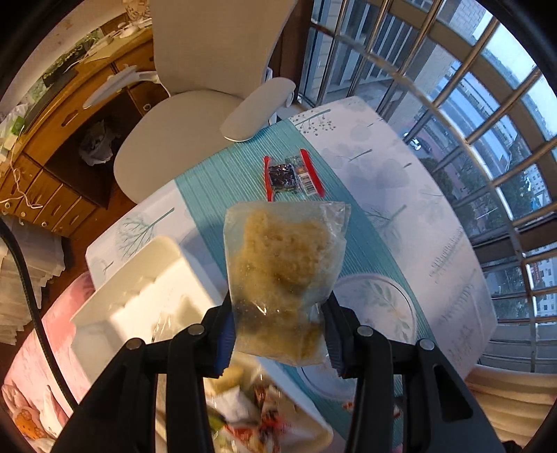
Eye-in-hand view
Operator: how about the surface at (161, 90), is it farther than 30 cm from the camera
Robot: Yes.
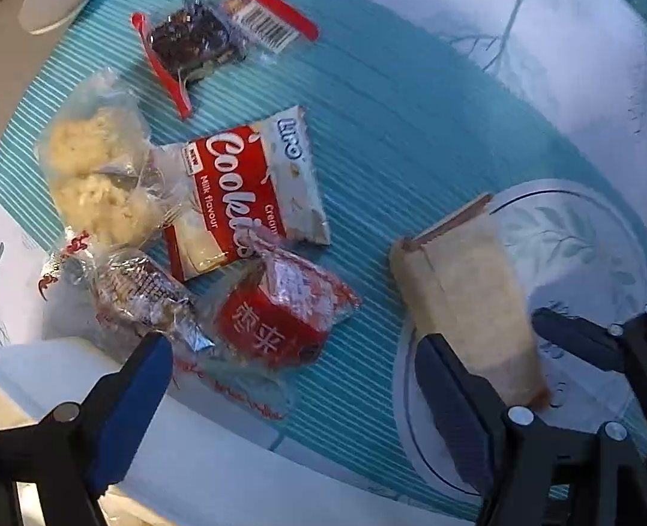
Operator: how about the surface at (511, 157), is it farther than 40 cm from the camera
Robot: No.
